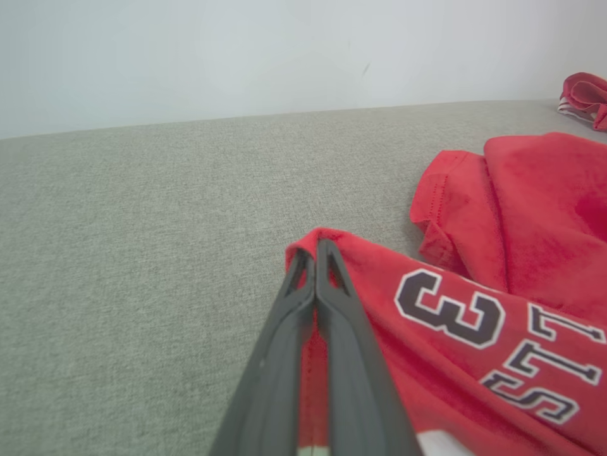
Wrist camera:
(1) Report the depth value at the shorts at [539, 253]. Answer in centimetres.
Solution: approx. 14.5 cm
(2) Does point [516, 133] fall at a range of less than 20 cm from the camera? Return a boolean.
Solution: false
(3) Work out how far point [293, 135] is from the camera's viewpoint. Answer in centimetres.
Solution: approx. 28.9 cm
